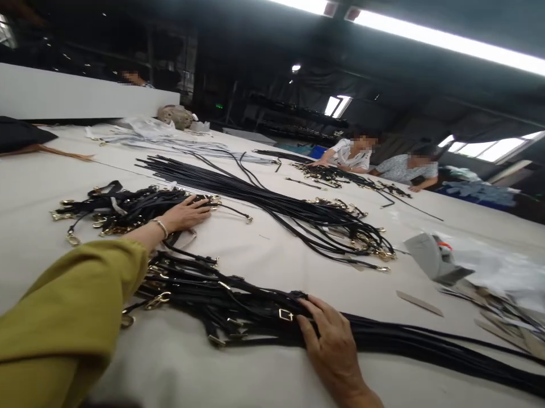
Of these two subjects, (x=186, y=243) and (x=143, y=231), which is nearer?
(x=143, y=231)

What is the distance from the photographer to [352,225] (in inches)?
28.69

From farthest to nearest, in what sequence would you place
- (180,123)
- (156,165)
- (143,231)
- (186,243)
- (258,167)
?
(180,123) → (258,167) → (156,165) → (186,243) → (143,231)

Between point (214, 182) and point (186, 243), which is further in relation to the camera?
point (214, 182)

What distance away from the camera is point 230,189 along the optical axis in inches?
28.26

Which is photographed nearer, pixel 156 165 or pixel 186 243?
pixel 186 243

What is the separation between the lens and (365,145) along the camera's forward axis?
1.593 meters

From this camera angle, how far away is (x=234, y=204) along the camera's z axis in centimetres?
63.4

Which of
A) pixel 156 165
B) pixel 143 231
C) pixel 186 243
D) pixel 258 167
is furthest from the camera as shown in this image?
pixel 258 167

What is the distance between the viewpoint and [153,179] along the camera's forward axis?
0.624 m

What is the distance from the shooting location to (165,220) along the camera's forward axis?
1.292 feet

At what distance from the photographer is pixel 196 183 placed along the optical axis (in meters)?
0.691

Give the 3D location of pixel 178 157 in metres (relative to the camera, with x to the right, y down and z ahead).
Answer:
(-0.502, -0.334, 0.862)

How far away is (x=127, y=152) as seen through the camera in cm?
73.8

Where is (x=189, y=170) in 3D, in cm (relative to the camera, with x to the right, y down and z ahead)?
(-38.8, -20.7, 76.7)

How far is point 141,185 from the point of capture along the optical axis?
1.853 ft

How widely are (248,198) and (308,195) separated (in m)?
0.359

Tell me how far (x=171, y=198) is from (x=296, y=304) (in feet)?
1.533

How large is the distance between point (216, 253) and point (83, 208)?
380 millimetres

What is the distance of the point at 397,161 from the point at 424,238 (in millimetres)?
1588

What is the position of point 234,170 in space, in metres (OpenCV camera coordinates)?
(-0.207, -0.241, 0.914)

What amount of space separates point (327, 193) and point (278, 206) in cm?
44.0

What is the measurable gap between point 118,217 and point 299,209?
1.941 ft
